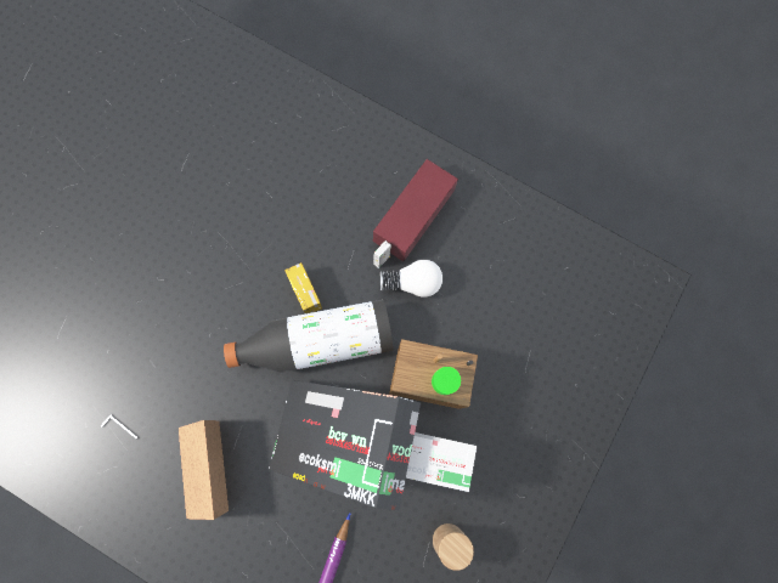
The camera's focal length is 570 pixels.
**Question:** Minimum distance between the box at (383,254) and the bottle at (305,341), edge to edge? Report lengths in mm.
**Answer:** about 51 mm

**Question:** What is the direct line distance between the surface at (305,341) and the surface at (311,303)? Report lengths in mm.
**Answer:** about 58 mm

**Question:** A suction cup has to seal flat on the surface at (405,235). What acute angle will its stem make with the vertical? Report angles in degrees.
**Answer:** about 0°

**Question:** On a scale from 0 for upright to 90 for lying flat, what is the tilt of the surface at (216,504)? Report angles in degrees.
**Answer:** about 2°

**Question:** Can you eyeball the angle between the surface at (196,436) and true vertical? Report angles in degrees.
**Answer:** about 36°

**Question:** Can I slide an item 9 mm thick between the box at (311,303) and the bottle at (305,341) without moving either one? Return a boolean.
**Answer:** false

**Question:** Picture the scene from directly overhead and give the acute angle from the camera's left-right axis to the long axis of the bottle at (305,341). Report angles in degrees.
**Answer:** about 11°

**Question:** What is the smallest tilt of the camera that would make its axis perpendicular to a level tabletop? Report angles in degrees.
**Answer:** about 14°

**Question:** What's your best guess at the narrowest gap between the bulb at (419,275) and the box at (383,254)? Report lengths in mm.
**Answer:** about 11 mm

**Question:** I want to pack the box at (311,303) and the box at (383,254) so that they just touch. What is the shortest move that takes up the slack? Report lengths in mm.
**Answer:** about 87 mm

